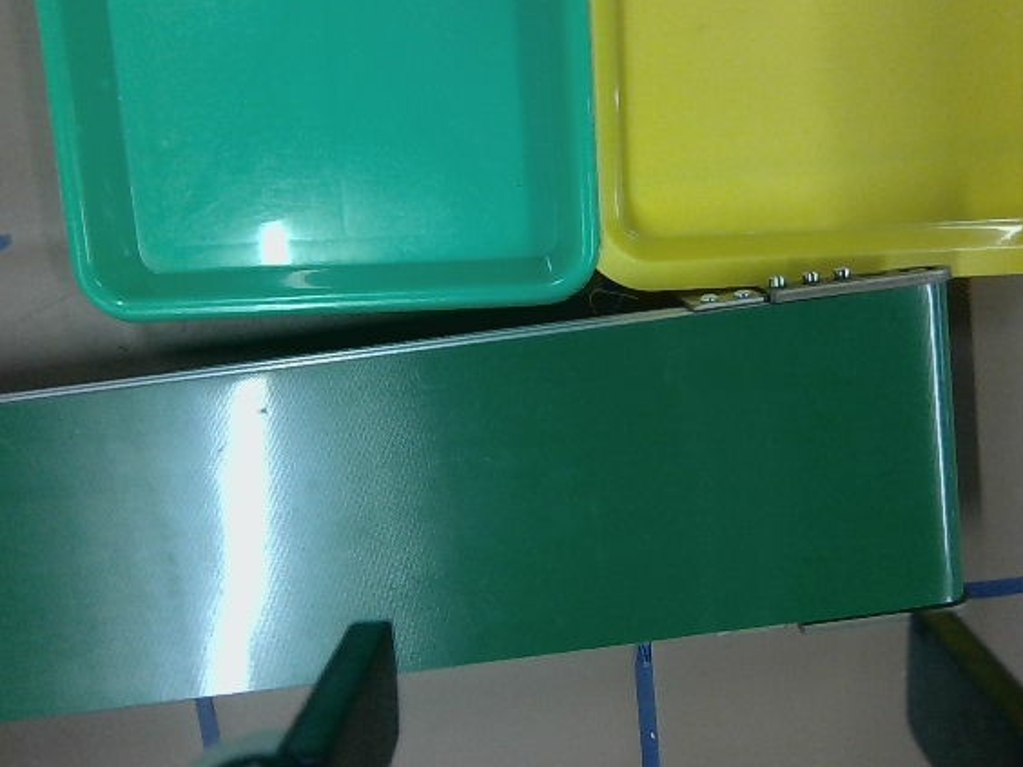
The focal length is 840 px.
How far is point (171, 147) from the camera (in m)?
0.413
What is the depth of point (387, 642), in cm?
14.3
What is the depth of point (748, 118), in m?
0.417
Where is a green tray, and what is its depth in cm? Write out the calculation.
Position in the image: (320, 100)
Edges: (53, 109), (590, 88)
Apparent size = √((590 − 53)² + (109 − 88)²) = 537 px
Physical size ≈ 24.9 cm
Distance = focal length × physical size ÷ apparent size = 840 × 24.9 ÷ 537 = 38.9 cm
